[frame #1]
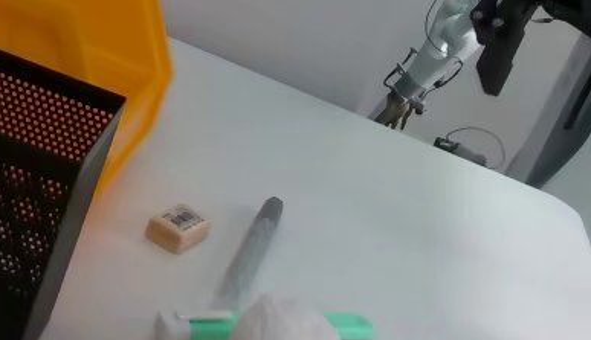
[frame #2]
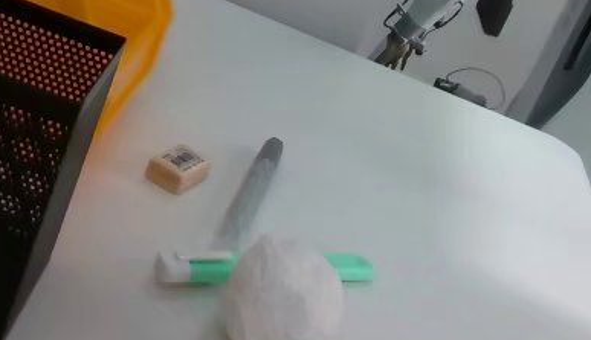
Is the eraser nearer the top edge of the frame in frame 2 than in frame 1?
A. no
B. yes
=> B.
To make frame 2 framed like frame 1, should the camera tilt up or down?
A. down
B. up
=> B.
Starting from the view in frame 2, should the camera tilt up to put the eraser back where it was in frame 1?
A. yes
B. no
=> A.
